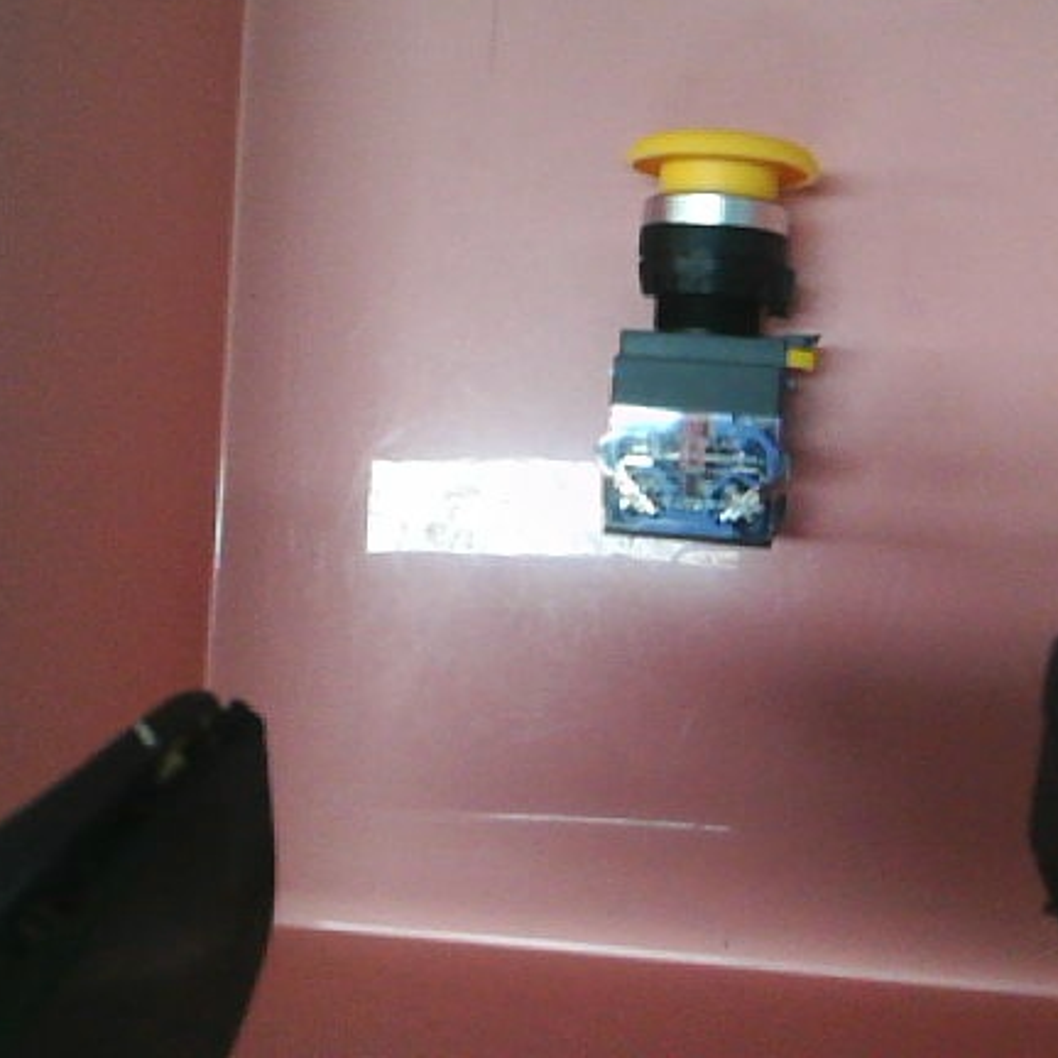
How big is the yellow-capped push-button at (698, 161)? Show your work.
True size: about 3.7 cm
Edge pixels: (630, 156), (818, 170)
Size in the image = sqrt((818 - 630)^2 + (170 - 156)^2) = 189 px
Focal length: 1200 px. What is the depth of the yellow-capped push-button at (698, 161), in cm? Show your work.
Distance from the camera = focal length * true size / size in the image = 1200 * 3.7 / 189 = 23.5 cm
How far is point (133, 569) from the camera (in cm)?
24.4
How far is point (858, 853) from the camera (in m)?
0.25
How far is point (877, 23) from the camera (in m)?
0.27
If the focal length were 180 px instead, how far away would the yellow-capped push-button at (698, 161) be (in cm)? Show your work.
Distance from the camera = focal length * true size / size in the image = 180 * 3.7 / 189 = 3.5 cm
